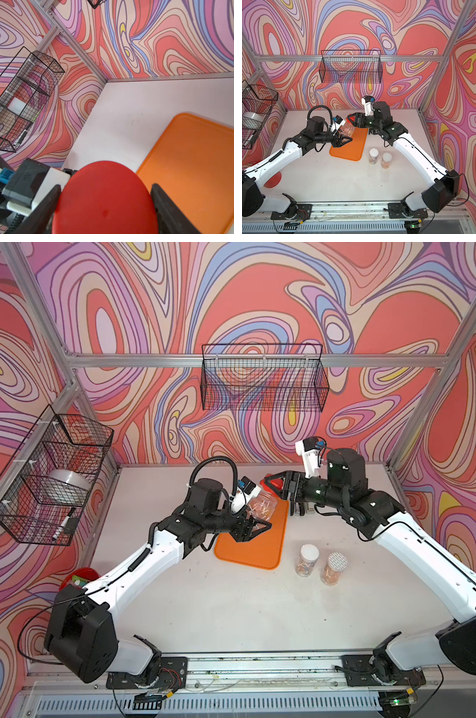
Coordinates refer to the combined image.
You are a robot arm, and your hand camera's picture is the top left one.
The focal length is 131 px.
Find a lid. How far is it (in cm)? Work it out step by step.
Position in the image: (105, 200)
Edges: (59, 197), (150, 197)
Size in the image = 150 − 59 = 91 px
Real size ≈ 5.6 cm
Depth = focal length × real size ÷ size in the image = 131 × 5.6 ÷ 91 = 8.1 cm
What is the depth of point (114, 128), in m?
0.609
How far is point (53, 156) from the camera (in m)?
0.750
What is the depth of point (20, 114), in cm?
46.0
